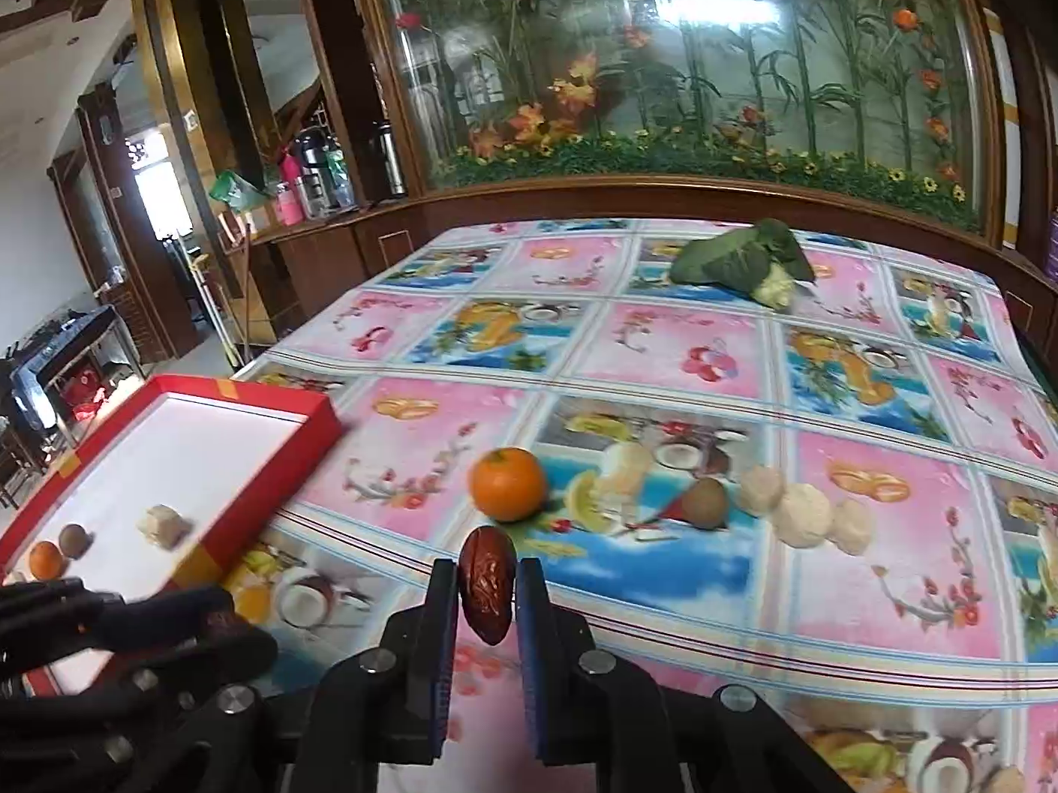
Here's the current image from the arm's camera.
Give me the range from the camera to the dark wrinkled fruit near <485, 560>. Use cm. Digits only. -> 12.0
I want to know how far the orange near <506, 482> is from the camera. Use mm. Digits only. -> 203
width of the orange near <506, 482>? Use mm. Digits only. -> 34
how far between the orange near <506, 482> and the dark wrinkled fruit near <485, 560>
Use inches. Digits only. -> 3.4
